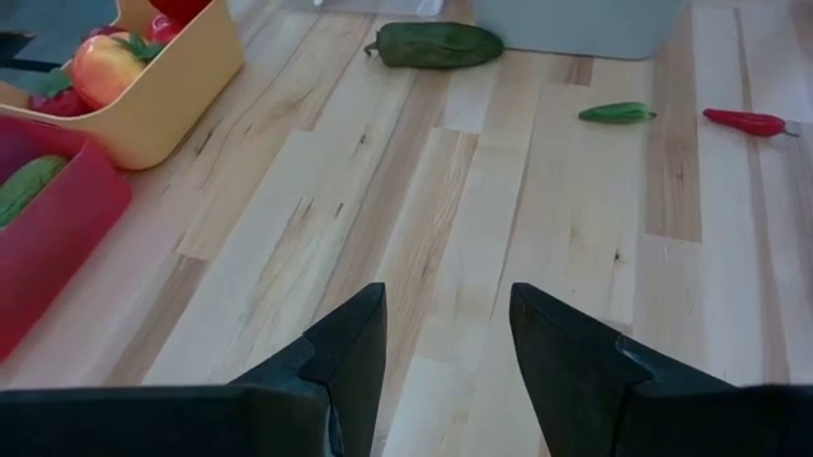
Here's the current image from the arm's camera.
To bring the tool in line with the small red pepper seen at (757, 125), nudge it right.
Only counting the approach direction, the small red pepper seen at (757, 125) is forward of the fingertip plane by 24.2 cm.
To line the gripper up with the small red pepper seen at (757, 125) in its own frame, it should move 26.8 cm right and 2.5 cm up.
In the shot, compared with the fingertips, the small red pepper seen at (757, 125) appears higher.
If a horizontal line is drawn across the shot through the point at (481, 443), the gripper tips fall above it.
